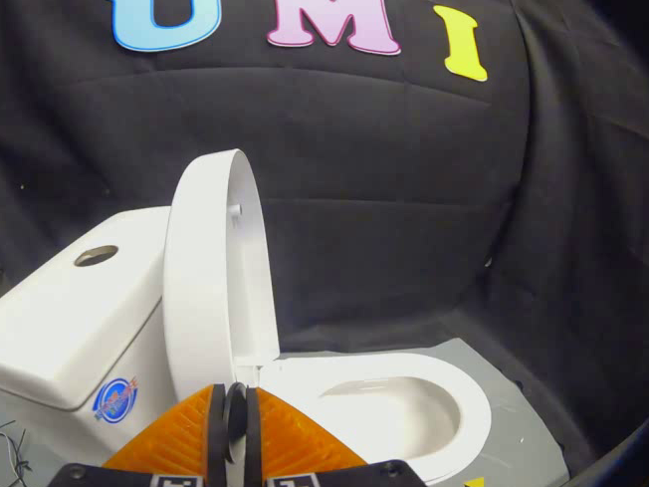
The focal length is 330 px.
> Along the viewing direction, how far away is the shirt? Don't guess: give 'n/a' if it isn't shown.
n/a
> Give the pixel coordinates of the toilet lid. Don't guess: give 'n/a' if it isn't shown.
(217, 275)
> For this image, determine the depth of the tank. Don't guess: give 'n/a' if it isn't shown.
The scene depth at the tank is 14.2 cm.
